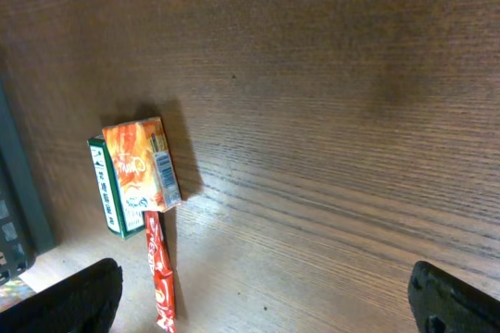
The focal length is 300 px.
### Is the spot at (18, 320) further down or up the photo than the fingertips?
down

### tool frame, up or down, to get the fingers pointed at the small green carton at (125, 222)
down

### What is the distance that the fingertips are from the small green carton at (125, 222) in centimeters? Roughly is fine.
roughly 23 cm

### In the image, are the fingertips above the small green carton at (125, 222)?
no

